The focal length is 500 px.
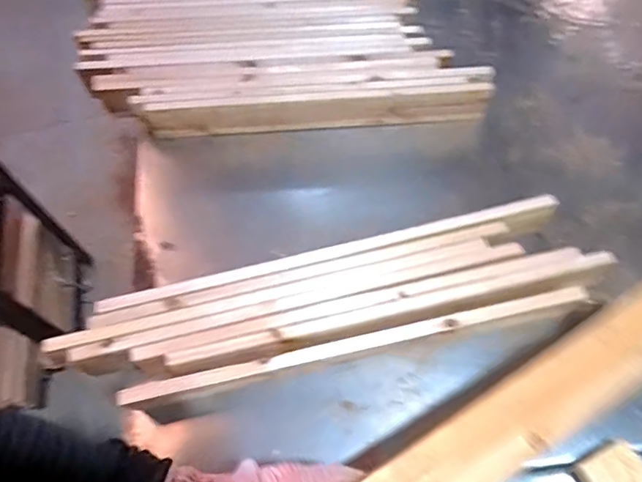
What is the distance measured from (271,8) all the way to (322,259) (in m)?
0.469

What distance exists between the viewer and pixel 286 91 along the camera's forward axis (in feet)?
2.367

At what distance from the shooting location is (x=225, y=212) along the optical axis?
0.692 metres

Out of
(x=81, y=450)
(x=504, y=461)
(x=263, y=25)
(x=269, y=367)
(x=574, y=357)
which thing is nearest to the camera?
(x=81, y=450)

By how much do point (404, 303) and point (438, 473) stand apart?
191 millimetres

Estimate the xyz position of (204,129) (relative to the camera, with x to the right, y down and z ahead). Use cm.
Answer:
(-17.3, -16.6, 73.6)

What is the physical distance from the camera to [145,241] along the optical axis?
653 millimetres

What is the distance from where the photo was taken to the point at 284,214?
672 millimetres

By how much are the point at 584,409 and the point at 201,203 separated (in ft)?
1.727

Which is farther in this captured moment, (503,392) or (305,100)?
(305,100)

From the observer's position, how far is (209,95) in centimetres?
71.6

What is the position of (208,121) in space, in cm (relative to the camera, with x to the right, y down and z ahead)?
(-16.4, -17.4, 72.7)

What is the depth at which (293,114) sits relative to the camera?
732 millimetres

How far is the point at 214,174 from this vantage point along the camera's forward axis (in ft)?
2.408

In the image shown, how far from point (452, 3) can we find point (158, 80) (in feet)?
1.803

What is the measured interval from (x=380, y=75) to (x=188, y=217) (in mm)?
347

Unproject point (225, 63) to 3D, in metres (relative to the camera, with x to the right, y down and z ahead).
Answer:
(-0.144, -0.269, 0.751)

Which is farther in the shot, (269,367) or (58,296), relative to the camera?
(58,296)

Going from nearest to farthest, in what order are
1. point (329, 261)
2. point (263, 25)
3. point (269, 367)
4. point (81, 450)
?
point (81, 450) < point (269, 367) < point (329, 261) < point (263, 25)

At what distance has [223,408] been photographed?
569mm

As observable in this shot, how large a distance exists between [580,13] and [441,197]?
1.520 feet

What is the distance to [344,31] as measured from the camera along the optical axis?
2.603 ft

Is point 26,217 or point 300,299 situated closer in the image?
point 300,299
